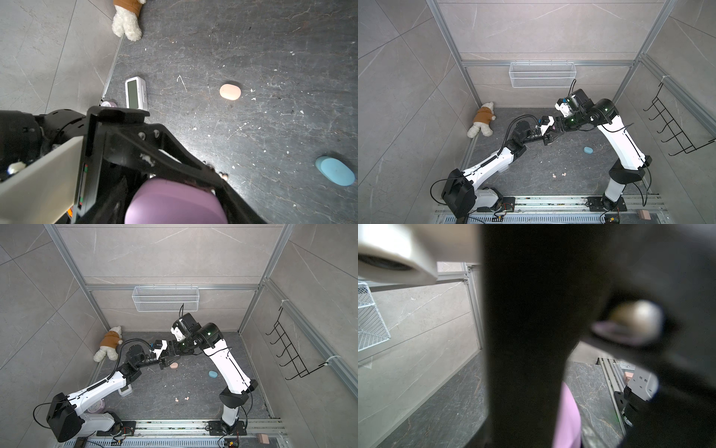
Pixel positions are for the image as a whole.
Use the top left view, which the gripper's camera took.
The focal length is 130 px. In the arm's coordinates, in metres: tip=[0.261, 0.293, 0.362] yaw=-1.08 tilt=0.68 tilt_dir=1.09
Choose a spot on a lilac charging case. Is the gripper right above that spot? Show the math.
Lilac charging case: pixel (174, 201)
Spot straight below the gripper: (169, 184)
Error right in the picture ≈ 0.013 m
Error up in the picture ≈ 0.003 m
Picture right, in the arm's axes = (cos(yaw), sin(yaw)) = (cos(-1.08), sin(-1.08)) = (0.471, -0.882)
Picture up, in the arm's axes = (-sin(yaw), cos(yaw)) = (0.882, 0.471)
Move = error right × picture right + error up × picture up = 0.013 × (0.471, -0.882) + 0.003 × (0.882, 0.471) = (0.009, -0.010) m
New position = tip + move = (0.261, 0.293) + (0.009, -0.010) = (0.270, 0.283) m
Distance to move = √(0.009² + (-0.010)²) = 0.013 m
Lined up (within 0.02 m)? 0.013 < 0.02, so yes
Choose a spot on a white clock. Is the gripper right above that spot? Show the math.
White clock: pixel (135, 93)
Spot straight below the gripper: (169, 184)
Error right in the picture ≈ -0.289 m
Error up in the picture ≈ 0.155 m
Picture right, in the arm's axes = (cos(yaw), sin(yaw)) = (cos(-1.08), sin(-1.08)) = (0.471, -0.882)
Picture up, in the arm's axes = (-sin(yaw), cos(yaw)) = (0.882, 0.471)
Move = error right × picture right + error up × picture up = -0.289 × (0.471, -0.882) + 0.155 × (0.882, 0.471) = (0.001, 0.328) m
New position = tip + move = (0.261, 0.293) + (0.001, 0.328) = (0.262, 0.621) m
Distance to move = √(0.001² + 0.328²) = 0.328 m
Lined up (within 0.02 m)? 0.328 ≥ 0.02, so no
